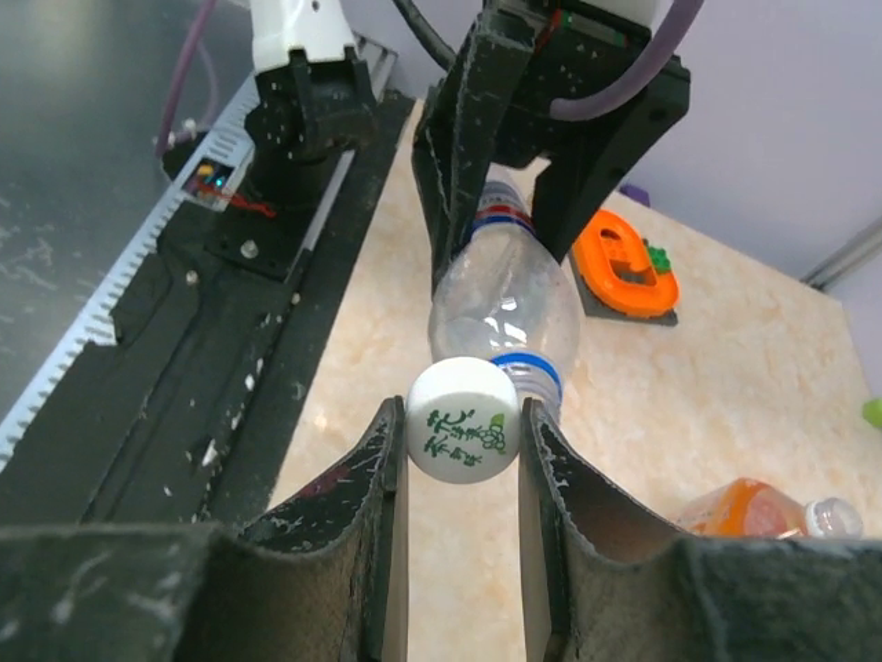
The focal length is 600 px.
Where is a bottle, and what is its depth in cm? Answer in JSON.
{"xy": [743, 509], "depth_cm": 39.3}
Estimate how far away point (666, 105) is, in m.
0.227
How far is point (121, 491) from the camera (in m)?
0.374
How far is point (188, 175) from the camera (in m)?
0.520
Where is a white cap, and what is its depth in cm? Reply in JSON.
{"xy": [463, 399], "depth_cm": 14.0}
